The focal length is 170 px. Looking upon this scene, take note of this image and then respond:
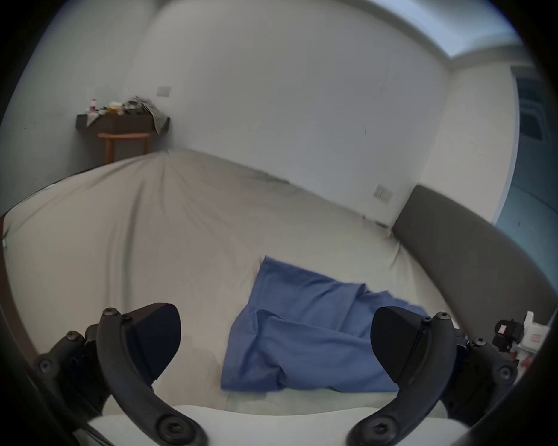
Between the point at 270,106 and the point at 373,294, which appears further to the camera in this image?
the point at 270,106

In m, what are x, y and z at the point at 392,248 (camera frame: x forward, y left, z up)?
(1.150, -0.892, -0.200)

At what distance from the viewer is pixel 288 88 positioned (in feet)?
3.441

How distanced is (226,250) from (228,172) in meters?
0.842

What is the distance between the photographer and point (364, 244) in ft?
3.241

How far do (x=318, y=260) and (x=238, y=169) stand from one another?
102.9cm

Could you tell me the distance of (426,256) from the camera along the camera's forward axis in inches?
34.05

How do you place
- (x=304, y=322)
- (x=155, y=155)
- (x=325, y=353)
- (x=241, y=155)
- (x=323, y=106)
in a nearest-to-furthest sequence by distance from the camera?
(x=325, y=353)
(x=304, y=322)
(x=155, y=155)
(x=323, y=106)
(x=241, y=155)

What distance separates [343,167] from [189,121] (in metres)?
1.401

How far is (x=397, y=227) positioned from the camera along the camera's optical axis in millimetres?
1302

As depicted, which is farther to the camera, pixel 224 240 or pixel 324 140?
pixel 324 140

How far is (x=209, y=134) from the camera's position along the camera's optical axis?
126.2 cm

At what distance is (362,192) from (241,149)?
1061 mm

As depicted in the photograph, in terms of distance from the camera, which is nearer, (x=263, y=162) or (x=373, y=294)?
(x=373, y=294)

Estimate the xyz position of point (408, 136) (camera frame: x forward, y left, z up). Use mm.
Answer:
(1032, -1086, 719)

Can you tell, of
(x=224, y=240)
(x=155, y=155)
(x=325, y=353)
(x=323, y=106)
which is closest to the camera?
(x=325, y=353)

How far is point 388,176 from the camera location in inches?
47.43

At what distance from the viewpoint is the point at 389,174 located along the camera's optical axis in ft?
3.923

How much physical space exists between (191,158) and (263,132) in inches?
23.30

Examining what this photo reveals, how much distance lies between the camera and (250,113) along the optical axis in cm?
116.2

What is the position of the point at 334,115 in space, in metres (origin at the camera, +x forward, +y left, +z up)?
(1.092, -0.427, 0.826)

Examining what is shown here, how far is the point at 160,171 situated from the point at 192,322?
2.697ft

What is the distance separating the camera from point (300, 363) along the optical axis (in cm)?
27.0
